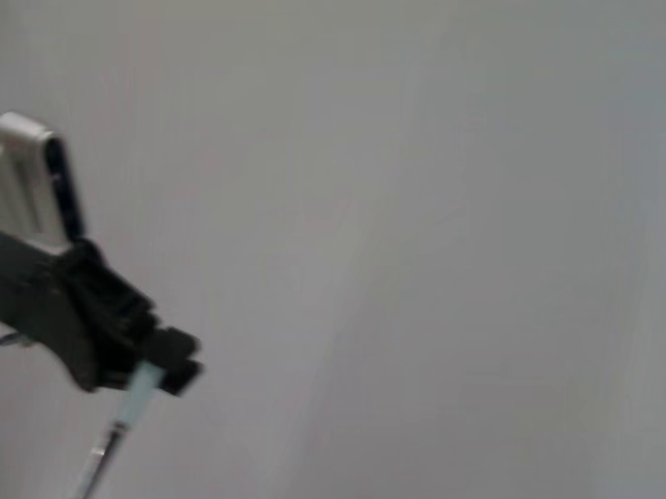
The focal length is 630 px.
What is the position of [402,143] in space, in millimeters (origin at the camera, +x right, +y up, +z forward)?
(62, 106, 625)

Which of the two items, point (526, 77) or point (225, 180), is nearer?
point (526, 77)

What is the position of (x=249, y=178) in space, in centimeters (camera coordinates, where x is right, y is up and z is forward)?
(-10.5, 8.4, 72.8)

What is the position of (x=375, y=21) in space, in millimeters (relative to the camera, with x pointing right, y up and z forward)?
(38, 251, 690)

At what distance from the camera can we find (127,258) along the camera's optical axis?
81.3 centimetres

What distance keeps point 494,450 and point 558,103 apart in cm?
29.7

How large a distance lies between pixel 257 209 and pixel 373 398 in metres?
0.262

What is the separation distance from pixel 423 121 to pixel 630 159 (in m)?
0.196

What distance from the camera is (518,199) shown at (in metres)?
0.543

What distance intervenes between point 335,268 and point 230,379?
16.3cm

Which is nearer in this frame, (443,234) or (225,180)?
(443,234)

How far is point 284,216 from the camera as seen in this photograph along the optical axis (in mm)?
682

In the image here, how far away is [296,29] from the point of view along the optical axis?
756 mm

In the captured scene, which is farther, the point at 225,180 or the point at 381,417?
the point at 225,180

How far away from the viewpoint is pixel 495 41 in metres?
0.601

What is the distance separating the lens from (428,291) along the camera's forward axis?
0.563 metres

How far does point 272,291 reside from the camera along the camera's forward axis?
0.661 meters

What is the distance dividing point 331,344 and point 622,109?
12.80 inches

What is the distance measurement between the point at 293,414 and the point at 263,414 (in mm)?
37

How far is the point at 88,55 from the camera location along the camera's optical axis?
1022 mm

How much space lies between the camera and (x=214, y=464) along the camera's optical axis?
2.077ft
